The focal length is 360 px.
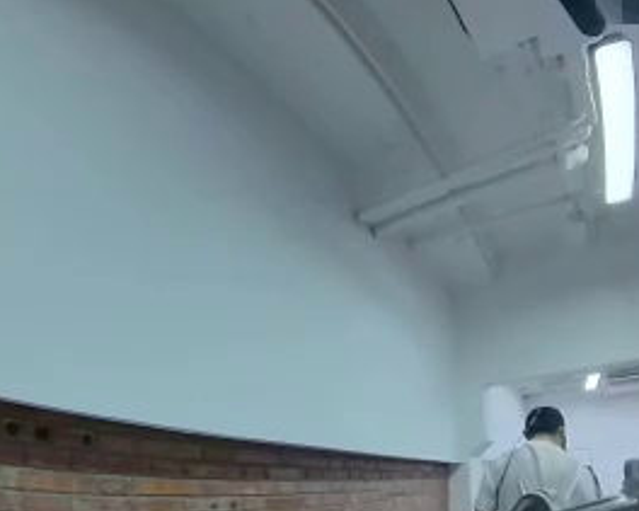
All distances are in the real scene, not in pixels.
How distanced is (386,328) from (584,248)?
2.323 m

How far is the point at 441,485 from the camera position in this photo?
8.357ft

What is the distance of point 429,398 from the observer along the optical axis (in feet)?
7.869

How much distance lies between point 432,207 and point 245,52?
1.315m

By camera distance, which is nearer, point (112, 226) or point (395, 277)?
point (112, 226)

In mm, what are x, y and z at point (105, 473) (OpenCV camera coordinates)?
(-565, 543, 733)

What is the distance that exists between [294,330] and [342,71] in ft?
4.333

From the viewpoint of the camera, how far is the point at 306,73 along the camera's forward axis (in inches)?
73.86

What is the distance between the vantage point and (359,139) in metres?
2.250

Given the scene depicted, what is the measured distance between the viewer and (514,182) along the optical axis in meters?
2.037

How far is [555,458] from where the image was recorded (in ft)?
4.212

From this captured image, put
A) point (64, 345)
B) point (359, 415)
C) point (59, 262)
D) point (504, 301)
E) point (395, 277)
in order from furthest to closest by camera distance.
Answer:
point (504, 301), point (395, 277), point (359, 415), point (59, 262), point (64, 345)

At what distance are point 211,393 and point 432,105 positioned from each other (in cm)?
203.9

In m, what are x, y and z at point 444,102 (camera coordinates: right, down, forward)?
(0.725, -0.914, 2.203)

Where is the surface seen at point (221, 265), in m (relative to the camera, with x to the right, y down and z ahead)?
(-0.323, 0.024, 1.206)

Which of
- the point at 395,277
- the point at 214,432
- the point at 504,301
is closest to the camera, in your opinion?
the point at 214,432

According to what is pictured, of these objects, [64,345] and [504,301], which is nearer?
[64,345]

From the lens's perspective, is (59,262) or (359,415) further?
(359,415)

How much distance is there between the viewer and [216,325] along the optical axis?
1.087m

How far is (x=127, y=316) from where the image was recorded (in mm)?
853

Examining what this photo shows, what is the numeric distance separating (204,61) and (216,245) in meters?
0.895

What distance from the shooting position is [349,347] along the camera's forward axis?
5.596 feet

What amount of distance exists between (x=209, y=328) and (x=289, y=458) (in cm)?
67.9
